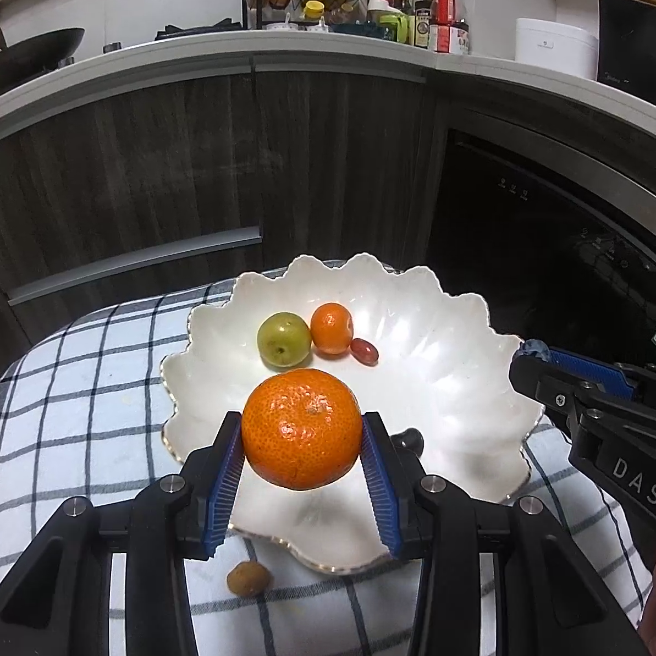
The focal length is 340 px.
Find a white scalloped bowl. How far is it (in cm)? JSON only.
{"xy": [438, 378], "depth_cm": 29.1}
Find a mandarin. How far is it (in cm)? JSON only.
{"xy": [301, 418], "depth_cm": 10.3}
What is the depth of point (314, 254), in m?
0.734
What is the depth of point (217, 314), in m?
0.291
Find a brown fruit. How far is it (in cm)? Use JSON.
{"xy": [249, 579], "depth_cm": 16.3}
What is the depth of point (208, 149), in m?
0.508
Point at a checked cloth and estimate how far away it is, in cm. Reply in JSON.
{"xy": [75, 415], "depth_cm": 26.4}
